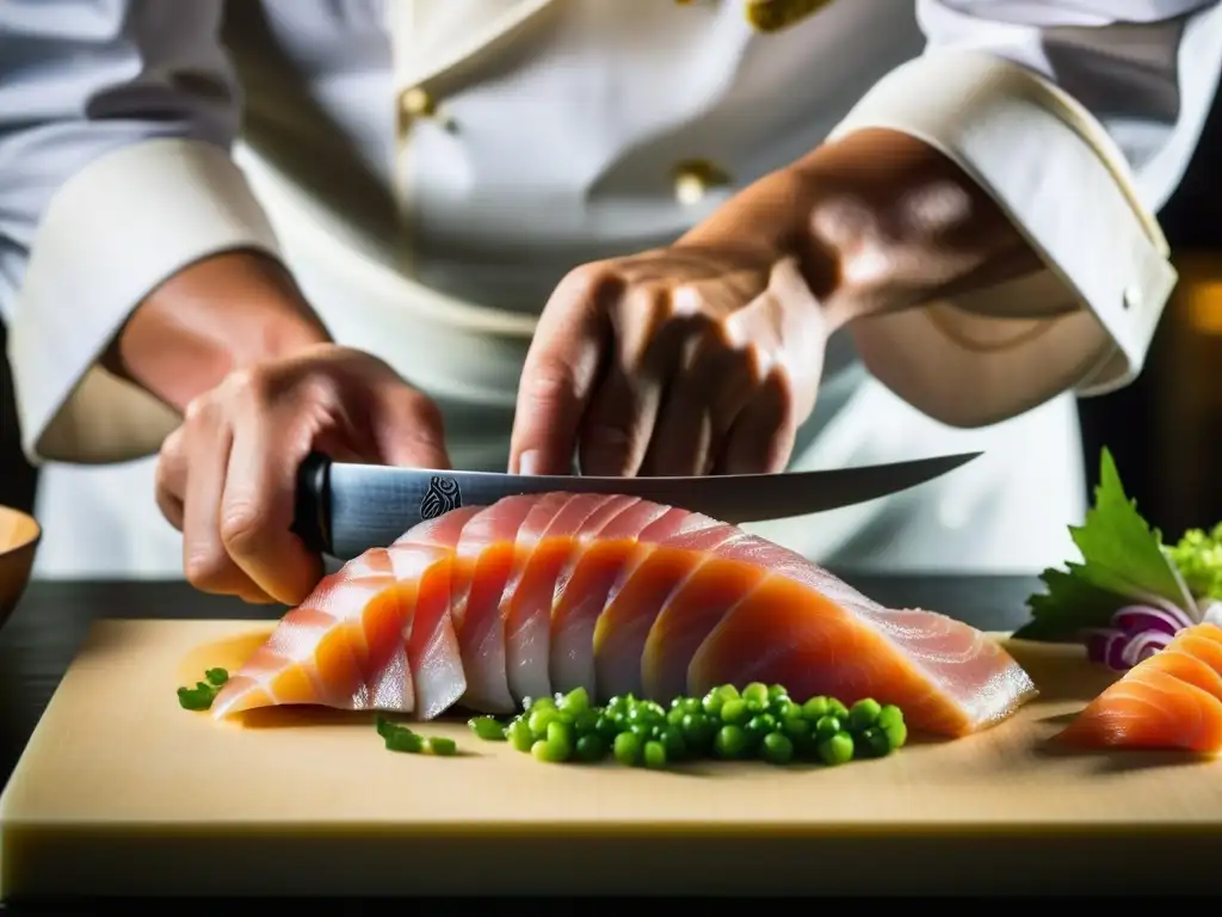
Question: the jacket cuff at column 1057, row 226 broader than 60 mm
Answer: Yes

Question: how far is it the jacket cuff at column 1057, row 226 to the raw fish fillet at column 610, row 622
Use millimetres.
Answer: 288 mm

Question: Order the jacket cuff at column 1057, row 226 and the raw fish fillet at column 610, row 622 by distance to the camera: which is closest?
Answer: The raw fish fillet

